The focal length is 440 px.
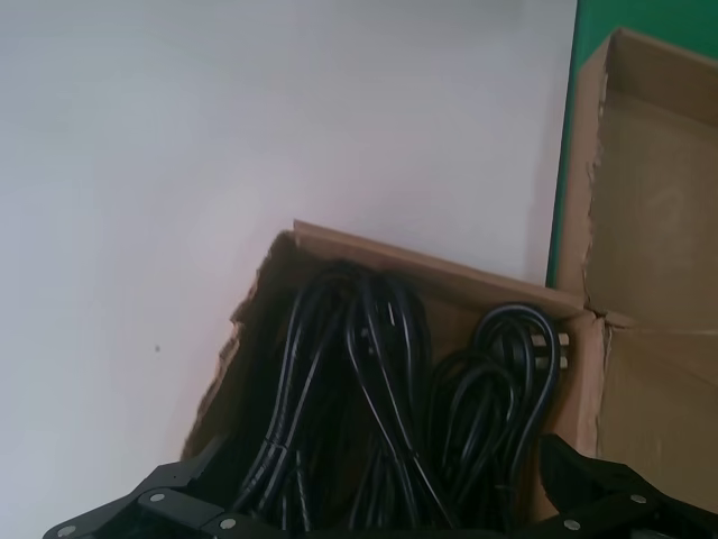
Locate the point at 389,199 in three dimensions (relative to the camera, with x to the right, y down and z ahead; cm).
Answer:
(2.1, -5.3, 31.9)

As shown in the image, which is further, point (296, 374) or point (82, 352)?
point (82, 352)

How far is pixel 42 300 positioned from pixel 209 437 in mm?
138

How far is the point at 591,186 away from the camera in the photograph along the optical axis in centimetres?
29.8

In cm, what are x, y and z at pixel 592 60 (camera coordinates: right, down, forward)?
(19.1, -17.5, 36.0)

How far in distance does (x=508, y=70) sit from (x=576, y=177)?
12.2 cm

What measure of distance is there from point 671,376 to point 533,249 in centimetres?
11.9

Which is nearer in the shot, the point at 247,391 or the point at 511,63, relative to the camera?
the point at 247,391

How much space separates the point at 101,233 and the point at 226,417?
0.145 meters

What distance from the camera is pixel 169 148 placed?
0.994 ft

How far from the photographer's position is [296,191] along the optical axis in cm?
30.8

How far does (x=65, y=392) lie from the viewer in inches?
9.65

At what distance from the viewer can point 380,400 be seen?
0.717 feet

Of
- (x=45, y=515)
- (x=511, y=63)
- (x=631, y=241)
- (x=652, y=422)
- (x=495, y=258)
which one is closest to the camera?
(x=45, y=515)

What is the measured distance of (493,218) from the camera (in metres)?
0.329

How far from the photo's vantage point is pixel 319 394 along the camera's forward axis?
0.238m

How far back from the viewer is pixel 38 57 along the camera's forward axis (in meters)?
0.308

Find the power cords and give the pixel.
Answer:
[381,393]

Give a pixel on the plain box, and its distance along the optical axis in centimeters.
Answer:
(338,253), 25.1 centimeters
